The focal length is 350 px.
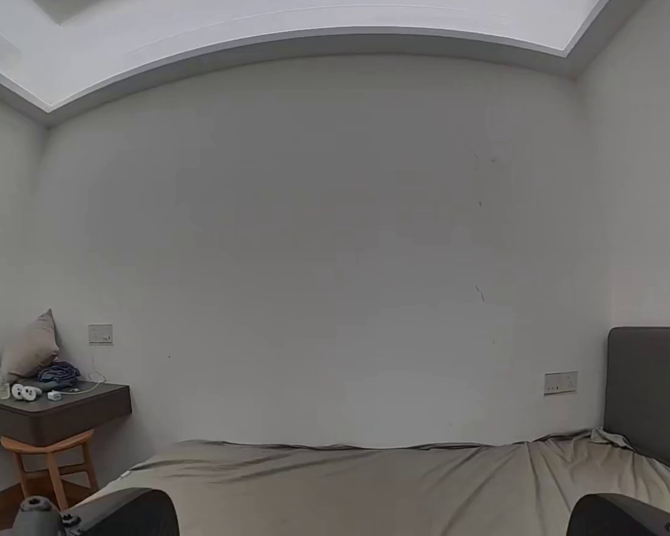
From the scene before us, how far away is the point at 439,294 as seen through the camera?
4.500ft

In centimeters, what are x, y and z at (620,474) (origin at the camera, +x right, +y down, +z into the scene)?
(95.3, 65.7, 74.0)

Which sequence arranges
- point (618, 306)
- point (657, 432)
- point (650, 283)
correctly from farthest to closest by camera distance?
point (618, 306) > point (650, 283) > point (657, 432)

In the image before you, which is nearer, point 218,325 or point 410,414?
point 410,414

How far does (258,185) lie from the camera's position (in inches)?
60.36

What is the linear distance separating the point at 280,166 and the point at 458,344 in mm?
1100

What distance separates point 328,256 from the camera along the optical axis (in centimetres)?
144.7

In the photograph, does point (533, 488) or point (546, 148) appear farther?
point (546, 148)

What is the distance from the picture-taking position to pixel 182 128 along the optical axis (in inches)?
64.42

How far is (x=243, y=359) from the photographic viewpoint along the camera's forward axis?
1421mm

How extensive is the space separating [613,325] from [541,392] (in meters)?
0.497

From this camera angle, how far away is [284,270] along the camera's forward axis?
4.786 feet

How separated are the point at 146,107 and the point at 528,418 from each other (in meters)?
2.515

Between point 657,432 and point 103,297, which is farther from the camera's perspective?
point 103,297

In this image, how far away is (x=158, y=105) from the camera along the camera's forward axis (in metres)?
1.685

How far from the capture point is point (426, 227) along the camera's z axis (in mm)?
1421

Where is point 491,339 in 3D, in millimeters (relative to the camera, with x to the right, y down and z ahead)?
(647, 287, 1318)

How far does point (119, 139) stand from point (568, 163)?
7.720 ft

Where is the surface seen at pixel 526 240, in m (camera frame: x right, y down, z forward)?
(0.826, -0.145, 1.365)

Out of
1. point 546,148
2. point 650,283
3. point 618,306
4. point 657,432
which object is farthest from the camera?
point 546,148

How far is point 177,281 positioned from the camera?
1.508 metres

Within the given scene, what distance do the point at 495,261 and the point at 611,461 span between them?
37.23 inches

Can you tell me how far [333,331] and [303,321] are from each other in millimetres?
131
